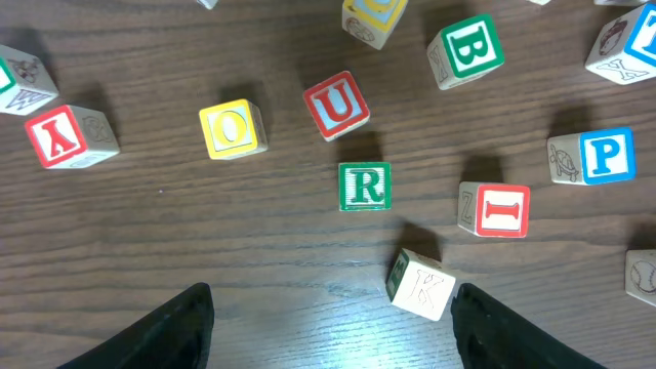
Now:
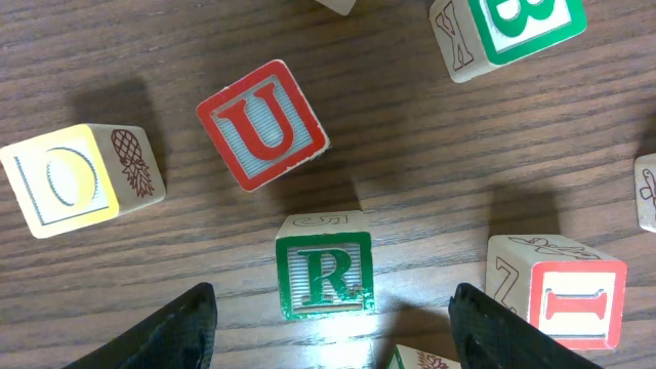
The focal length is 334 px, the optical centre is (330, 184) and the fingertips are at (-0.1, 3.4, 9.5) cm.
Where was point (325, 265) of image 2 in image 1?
[365, 180]
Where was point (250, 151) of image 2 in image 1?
[329, 116]
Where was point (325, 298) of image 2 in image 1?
[364, 199]
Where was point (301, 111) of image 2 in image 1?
[357, 97]
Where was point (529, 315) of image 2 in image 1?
[476, 216]
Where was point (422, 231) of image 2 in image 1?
[419, 177]
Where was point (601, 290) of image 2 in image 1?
[516, 203]
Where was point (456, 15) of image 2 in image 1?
[439, 53]
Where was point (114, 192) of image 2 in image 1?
[255, 135]
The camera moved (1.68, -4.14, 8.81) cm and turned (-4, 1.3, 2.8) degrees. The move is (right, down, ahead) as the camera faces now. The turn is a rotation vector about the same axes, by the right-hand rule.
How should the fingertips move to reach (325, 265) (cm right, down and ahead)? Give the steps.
In image 1: (365, 180)
Lens distortion: small
Corrected for the turn = (365, 180) rotated by (4, -1.3, -2.8) degrees = (357, 155)
Disparity in y = 155 - 265 = -110 px
Pixels from centre = 155 - 184 = -29 px
Depth = (focal length × move down - pixels from centre × move ahead) / disparity = (334 × (-4.14) - (-29) × 8.81) / (-110) = (-1382.76 - (-255.49)) / (-110) = -1127.27 / (-110) = 10.2 cm
Right of the camera = (x - centre x) × depth / focal length = (325 - 330) × 10.2 / 334 = -0.2 cm
Down from the camera = (y - centre y) × depth / focal length = (265 - 184) × 10.2 / 334 = 2.5 cm
Offset = (right, down, depth) - fingertips = (-0.2, 2.5, 10.2) - (-0.1, 3.4, 9.5) = (-0.1, -0.9, 0.7) cm
Between the fingers? maybe
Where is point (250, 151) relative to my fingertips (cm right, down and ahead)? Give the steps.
In image 1: (329, 116)
Lens distortion: small
Corrected for the turn = (329, 116) rotated by (4, -1.3, -2.8) degrees = (317, 92)
Disparity in x = 317 - 250 = 67 px
Pixels from centre = 317 - 330 = -13 px
Depth = (focal length × move right - pixels from centre × move ahead) / disparity = (334 × 1.68 - (-13) × 8.81) / 67 = (561.12 - (-114.53)) / 67 = 675.65 / 67 = 10.1 cm
Right of the camera = (x - centre x) × depth / focal length = (250 - 330) × 10.1 / 334 = -2.4 cm
Down from the camera = (y - centre y) × depth / focal length = (151 - 184) × 10.1 / 334 = -1.0 cm
Offset = (right, down, depth) - fingertips = (-2.4, -1.0, 10.1) - (-0.1, 3.4, 9.5) = (-2.3, -4.4, 0.6) cm
Between the fingers? no
